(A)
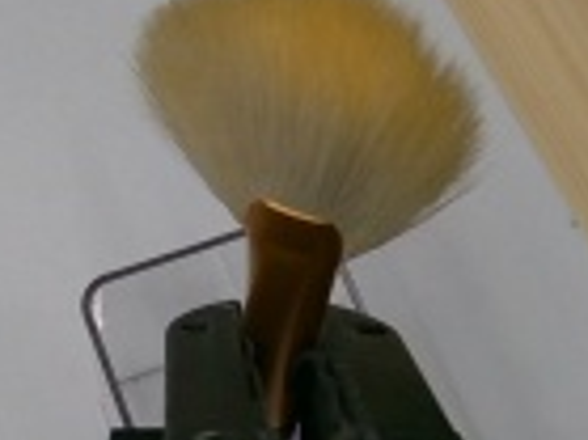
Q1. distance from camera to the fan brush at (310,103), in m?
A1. 0.100

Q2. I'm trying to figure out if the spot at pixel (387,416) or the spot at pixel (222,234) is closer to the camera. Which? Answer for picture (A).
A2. spot at pixel (387,416)

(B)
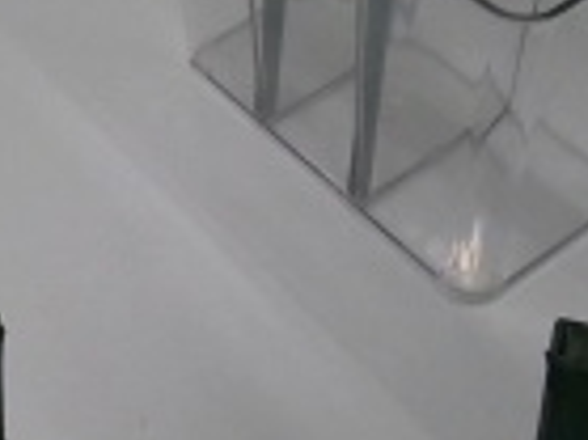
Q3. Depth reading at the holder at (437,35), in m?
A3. 0.184

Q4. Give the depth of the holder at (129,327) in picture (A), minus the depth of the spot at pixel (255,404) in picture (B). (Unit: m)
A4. 0.091

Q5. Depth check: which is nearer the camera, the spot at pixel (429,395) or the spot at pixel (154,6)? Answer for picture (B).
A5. spot at pixel (429,395)

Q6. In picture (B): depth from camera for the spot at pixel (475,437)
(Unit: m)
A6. 0.209

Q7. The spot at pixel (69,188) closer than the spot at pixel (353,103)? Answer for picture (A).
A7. No

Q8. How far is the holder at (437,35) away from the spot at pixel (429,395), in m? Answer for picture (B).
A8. 0.083

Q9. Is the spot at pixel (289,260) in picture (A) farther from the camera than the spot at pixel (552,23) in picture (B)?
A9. No

